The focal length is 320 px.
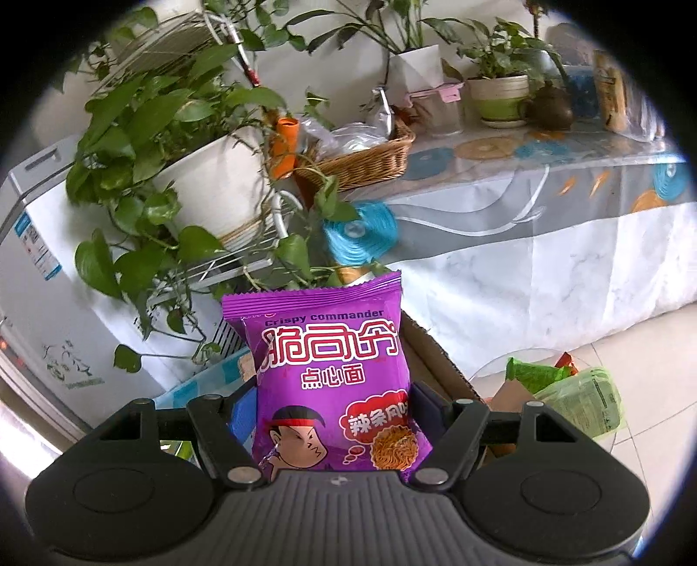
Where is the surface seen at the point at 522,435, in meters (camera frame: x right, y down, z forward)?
(0.044, 0.033, 0.064)

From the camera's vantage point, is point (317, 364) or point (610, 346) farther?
point (610, 346)

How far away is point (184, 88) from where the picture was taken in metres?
0.304

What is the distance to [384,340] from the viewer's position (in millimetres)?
126

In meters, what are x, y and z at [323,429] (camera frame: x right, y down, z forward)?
(-0.005, 0.046, 0.109)

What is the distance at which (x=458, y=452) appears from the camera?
62 mm

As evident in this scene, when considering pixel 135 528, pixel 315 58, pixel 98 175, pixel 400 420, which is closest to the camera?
pixel 135 528

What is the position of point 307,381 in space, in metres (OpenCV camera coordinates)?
(-0.012, 0.031, 0.116)

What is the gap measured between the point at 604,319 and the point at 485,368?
28.5 cm

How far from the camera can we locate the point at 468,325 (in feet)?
1.739

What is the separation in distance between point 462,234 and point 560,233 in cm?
16.7

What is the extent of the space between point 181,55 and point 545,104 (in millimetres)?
679

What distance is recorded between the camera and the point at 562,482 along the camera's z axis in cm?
4.4

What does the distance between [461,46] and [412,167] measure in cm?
23.5

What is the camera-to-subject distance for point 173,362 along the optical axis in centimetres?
53.3

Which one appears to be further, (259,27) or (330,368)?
(259,27)

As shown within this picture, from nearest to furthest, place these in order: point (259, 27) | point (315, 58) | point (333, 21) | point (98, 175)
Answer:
point (98, 175) → point (259, 27) → point (333, 21) → point (315, 58)

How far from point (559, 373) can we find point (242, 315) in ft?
1.563

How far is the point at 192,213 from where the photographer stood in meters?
0.365

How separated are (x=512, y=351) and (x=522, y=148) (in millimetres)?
373

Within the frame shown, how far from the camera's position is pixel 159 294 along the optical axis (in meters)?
0.421

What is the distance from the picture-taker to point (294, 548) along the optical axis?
0.121ft

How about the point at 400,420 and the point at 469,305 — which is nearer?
the point at 400,420
